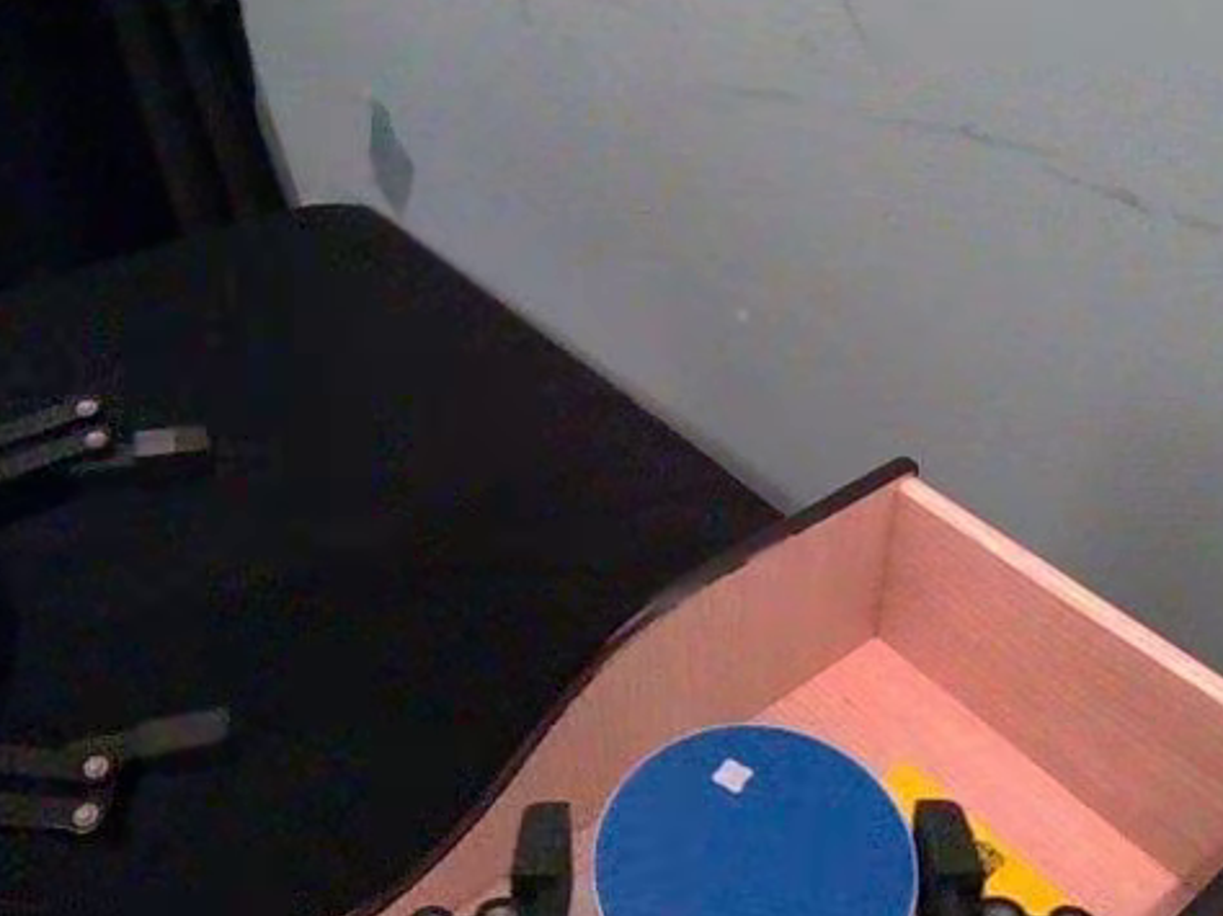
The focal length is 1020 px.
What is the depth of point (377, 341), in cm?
56.4
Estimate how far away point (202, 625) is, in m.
0.401
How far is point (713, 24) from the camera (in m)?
0.358
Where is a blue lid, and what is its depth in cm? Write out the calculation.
Location: (757, 868)
Edges: (594, 870), (914, 870)
Size in the image = 914 - 594 = 320 px
Actual size ≈ 4.5 cm
Distance = focal length × actual size / size in the image = 1020 × 4.5 / 320 = 14.3 cm
